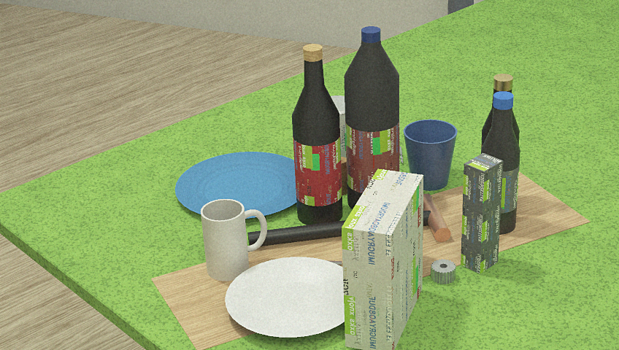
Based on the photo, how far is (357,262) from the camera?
1377 millimetres

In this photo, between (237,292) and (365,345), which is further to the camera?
(237,292)

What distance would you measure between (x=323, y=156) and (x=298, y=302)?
25.2 cm

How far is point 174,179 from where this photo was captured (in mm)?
1890

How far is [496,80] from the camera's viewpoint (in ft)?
5.409

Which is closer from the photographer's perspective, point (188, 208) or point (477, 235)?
point (477, 235)

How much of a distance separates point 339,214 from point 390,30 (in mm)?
2604

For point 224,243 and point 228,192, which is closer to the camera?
point 224,243

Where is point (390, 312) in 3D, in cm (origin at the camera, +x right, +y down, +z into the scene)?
(10.8, 18.2, 139.7)

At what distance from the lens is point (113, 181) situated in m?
1.893

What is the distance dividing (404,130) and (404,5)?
2453 mm

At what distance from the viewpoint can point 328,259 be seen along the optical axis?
5.394 ft

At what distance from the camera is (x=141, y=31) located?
4.630 m

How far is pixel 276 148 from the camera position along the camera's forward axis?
6.492 ft

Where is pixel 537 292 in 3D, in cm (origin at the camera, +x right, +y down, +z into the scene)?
(33.5, 17.2, 154.7)

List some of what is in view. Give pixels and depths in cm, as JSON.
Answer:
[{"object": "box", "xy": [382, 259], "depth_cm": 136.0}]

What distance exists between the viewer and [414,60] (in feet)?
7.594

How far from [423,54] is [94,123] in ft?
5.993
